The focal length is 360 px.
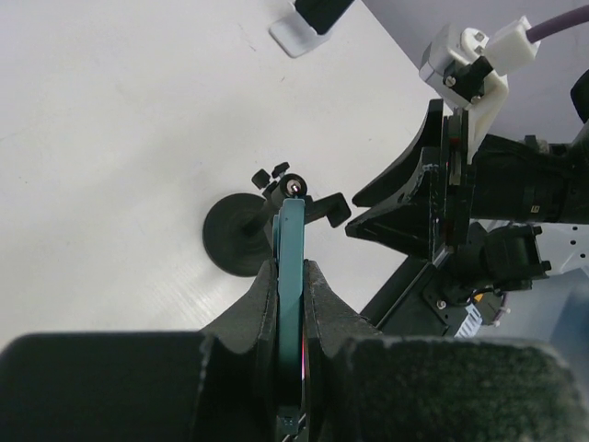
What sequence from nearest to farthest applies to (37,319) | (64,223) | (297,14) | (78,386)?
(78,386)
(37,319)
(64,223)
(297,14)

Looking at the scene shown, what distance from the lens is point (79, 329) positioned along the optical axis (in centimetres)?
37.9

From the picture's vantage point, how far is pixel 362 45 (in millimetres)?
670

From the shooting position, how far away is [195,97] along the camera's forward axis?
0.51m

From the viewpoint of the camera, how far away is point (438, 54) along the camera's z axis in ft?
0.67

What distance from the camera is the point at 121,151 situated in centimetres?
44.7

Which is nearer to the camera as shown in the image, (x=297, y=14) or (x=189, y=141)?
(x=189, y=141)

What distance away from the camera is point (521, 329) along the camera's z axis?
2.037 feet

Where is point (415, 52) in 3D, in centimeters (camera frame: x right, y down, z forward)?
(24.8, -36.3, 74.8)

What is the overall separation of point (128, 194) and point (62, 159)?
3.25 inches

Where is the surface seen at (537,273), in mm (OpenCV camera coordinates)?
(310, 59, 459)

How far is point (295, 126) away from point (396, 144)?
190mm

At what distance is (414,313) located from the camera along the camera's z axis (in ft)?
1.78

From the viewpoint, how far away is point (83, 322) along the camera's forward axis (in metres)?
0.38

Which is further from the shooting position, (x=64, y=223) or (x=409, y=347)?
(x=64, y=223)

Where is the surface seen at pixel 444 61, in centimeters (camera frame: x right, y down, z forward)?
(8.4, -9.4, 20.4)

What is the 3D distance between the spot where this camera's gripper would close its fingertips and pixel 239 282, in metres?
0.32

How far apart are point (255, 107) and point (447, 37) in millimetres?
376

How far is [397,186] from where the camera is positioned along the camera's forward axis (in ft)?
1.04

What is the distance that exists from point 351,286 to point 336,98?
31.4 centimetres

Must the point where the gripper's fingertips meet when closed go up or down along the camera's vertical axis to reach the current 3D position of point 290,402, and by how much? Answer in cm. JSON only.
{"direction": "down", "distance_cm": 3.0}

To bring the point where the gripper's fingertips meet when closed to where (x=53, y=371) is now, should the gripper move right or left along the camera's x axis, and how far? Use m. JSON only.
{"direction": "left", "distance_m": 0.020}

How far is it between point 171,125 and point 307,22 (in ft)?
0.91

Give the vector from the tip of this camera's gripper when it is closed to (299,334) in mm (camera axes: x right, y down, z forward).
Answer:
(2, 14, -46)

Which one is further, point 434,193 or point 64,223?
point 64,223

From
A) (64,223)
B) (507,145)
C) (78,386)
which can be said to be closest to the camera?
(78,386)

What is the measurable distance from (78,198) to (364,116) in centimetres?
45.2
